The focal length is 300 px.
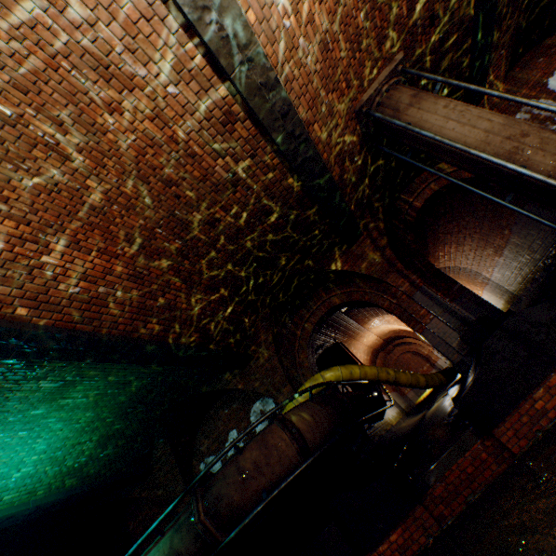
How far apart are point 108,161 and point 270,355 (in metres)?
7.05

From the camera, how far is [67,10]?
9.34ft

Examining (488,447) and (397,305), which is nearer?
(488,447)

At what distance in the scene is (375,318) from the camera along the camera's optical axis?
664 inches

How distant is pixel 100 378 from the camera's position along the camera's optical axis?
618 centimetres

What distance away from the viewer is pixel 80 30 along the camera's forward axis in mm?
2988

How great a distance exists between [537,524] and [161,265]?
305 inches

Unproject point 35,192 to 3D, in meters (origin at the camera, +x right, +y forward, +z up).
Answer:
(-3.02, 3.70, 1.07)

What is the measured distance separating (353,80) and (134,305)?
234 inches

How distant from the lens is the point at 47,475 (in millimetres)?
7026

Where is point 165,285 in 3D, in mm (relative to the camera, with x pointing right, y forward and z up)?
(-2205, 5835, -144)

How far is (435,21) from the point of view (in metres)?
5.88

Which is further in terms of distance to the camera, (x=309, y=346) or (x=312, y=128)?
(x=309, y=346)

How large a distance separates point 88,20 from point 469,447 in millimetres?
8320

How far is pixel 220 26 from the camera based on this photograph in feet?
11.2

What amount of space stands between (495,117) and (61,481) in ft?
39.6

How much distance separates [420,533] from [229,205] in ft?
22.7

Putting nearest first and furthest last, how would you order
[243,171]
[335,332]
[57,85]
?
[57,85] < [243,171] < [335,332]

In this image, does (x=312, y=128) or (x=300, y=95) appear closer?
(x=300, y=95)

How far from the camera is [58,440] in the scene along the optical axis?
22.2 feet

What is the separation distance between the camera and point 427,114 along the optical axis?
556 centimetres

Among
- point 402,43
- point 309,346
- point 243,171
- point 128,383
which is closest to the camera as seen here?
point 243,171

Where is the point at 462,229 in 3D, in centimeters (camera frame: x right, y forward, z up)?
(838, 1351, 221)
